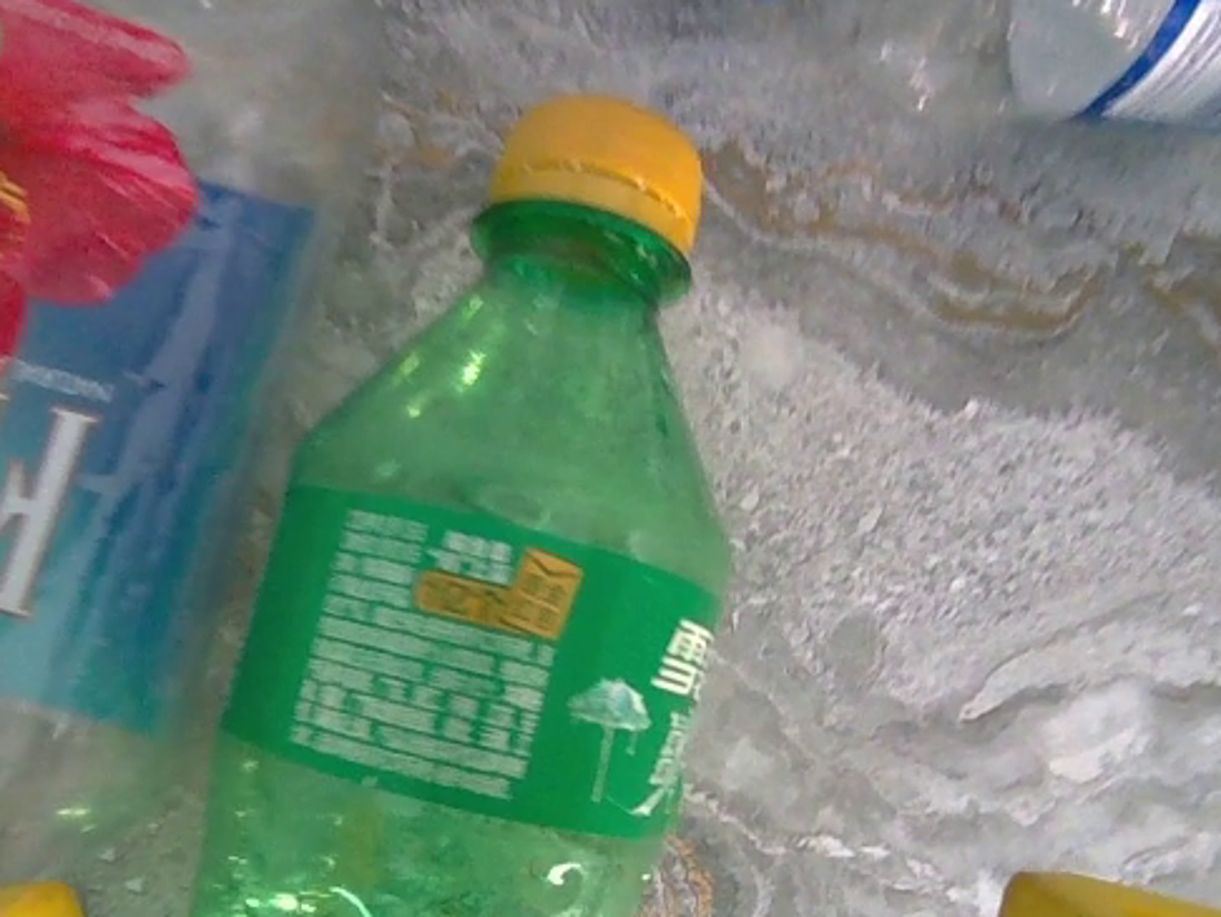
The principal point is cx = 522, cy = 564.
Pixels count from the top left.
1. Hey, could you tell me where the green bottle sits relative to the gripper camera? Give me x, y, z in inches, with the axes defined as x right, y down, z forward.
(-0.3, 1.0, 4.1)
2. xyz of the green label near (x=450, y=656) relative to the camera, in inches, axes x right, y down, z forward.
(-0.3, 0.4, 4.1)
